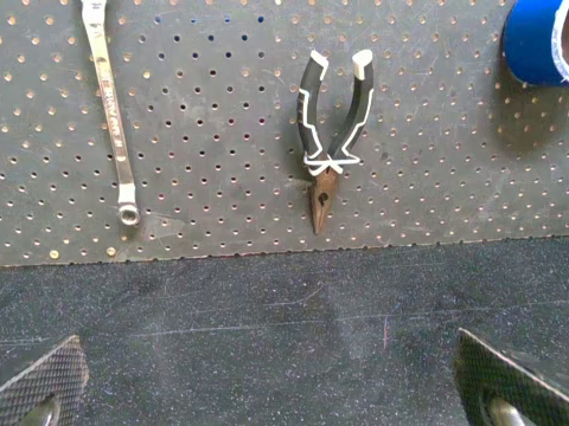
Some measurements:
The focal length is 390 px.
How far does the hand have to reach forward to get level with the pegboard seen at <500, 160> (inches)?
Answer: 11.4 in
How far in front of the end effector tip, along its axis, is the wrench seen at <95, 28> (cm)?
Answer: 21.8 cm
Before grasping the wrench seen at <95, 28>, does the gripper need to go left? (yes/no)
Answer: yes
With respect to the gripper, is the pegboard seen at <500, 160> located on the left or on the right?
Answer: right
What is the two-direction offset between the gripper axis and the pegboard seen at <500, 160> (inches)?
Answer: 8.3 in right, 1.7 in down
